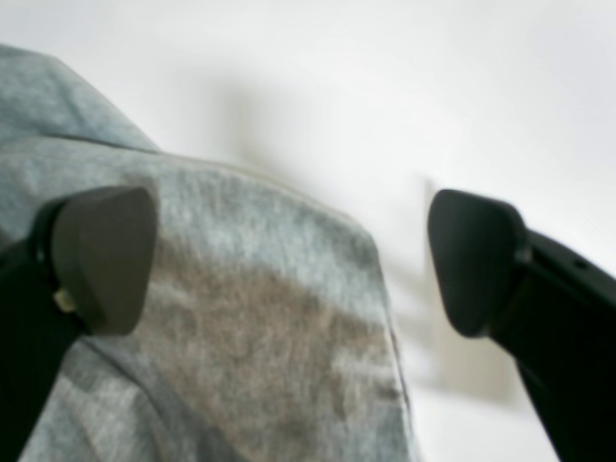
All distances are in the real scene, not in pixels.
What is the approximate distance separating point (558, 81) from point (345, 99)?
0.237ft

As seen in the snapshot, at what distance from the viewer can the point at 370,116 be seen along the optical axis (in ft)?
0.453

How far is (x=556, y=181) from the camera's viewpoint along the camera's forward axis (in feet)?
0.415

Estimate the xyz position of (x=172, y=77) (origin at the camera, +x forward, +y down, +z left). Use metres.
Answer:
(0.157, -0.070, 0.062)

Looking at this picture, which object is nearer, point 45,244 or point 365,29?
point 45,244

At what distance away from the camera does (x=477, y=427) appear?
0.132 metres

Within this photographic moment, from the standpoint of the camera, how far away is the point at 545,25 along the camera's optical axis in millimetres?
123

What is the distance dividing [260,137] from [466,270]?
102 mm

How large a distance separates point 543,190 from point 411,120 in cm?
5.2

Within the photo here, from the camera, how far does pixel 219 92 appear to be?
0.151 metres

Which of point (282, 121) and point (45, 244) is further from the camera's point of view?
point (282, 121)

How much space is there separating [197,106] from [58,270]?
0.113m

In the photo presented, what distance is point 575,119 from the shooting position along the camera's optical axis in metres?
0.124

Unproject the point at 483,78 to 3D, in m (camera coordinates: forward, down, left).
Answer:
(0.128, -0.054, -0.062)

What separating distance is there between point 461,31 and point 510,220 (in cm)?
9.6

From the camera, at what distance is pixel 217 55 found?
15.0 cm

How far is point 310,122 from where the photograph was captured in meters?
0.144

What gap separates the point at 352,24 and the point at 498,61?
0.178 ft

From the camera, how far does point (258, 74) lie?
0.146 meters

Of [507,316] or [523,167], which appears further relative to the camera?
[523,167]

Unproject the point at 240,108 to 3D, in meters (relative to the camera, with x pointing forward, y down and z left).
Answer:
(0.149, -0.052, 0.029)
